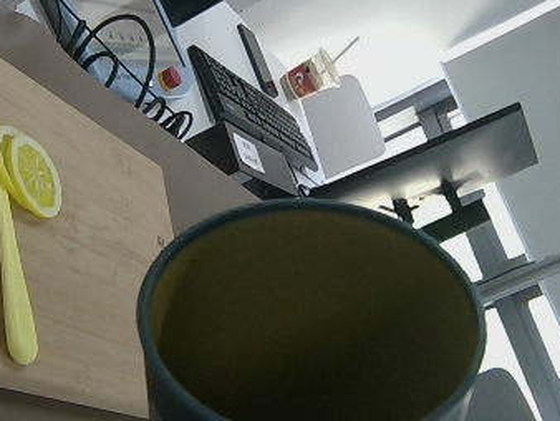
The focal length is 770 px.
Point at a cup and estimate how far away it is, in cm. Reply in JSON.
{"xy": [313, 330], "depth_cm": 20.2}
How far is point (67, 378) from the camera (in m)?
0.471
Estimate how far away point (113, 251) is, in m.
0.583
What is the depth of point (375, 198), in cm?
122.1
